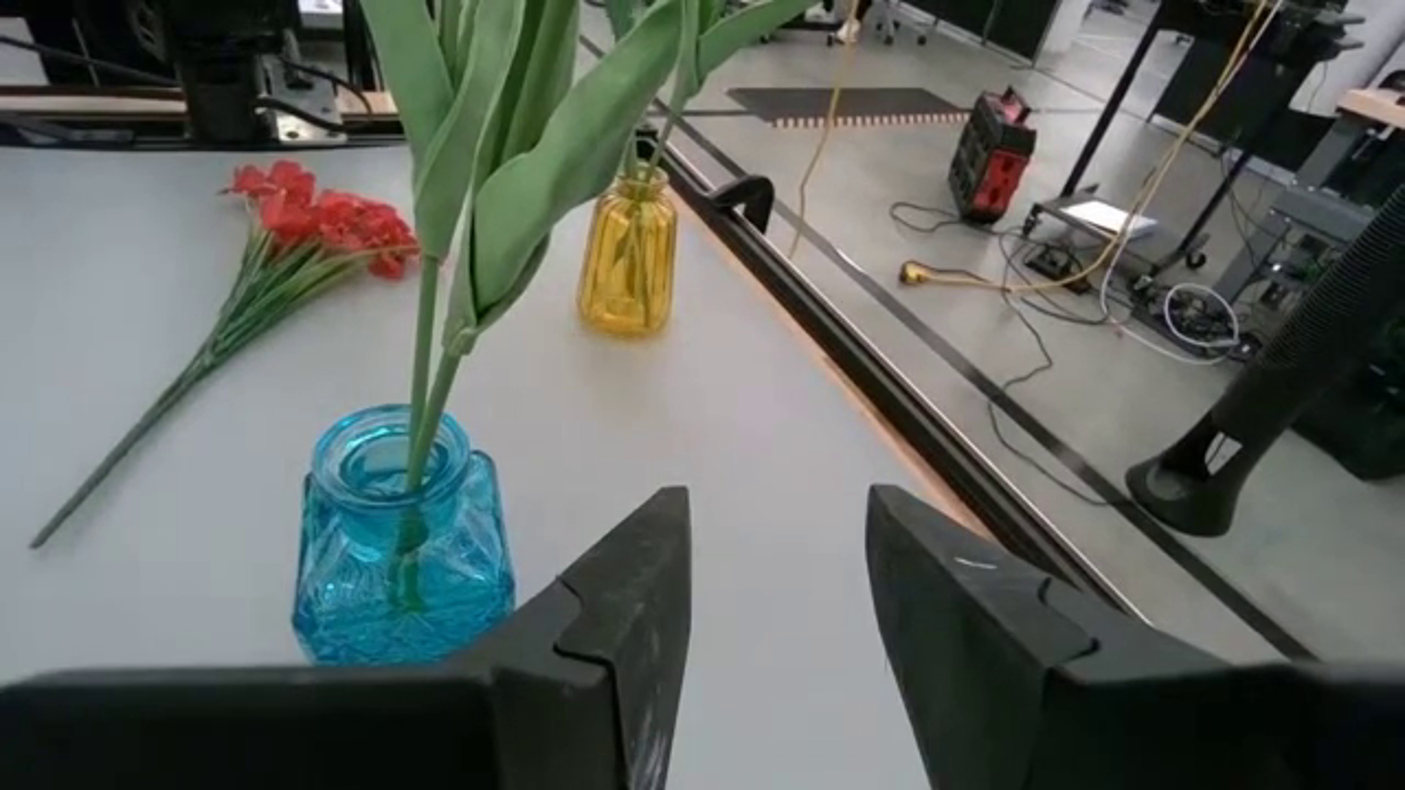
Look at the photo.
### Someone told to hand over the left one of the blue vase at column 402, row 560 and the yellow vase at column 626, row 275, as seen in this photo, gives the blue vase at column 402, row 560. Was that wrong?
No.

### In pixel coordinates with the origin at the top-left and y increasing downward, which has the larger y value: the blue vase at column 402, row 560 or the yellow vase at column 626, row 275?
The blue vase.

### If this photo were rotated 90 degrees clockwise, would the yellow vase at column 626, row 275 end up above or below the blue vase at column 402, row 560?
Below.

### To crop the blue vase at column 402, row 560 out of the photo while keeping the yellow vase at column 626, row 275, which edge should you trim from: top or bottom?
Bottom.

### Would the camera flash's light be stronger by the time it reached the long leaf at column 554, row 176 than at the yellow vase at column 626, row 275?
Yes.

